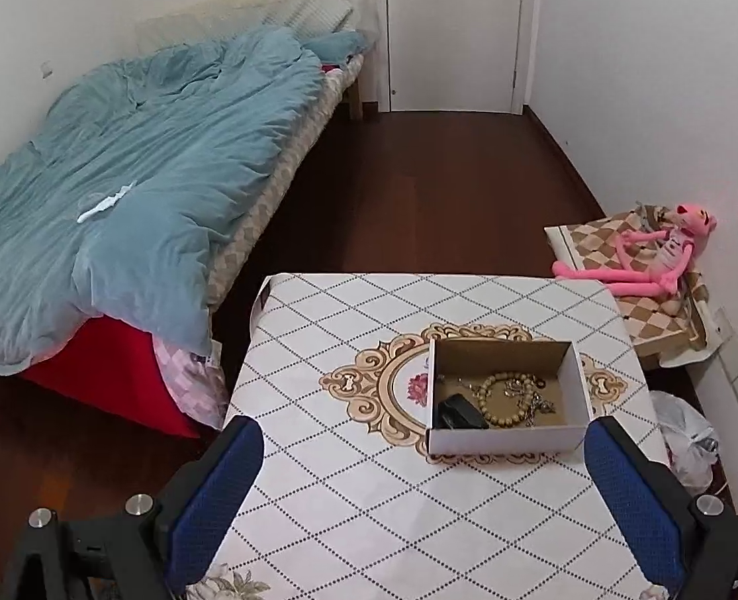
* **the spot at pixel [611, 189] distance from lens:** 4 ft
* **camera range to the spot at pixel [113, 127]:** 4 ft
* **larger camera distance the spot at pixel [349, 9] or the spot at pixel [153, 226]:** the spot at pixel [349, 9]
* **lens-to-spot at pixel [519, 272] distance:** 4 ft
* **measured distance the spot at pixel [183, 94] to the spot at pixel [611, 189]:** 6 ft
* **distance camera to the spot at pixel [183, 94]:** 5 ft
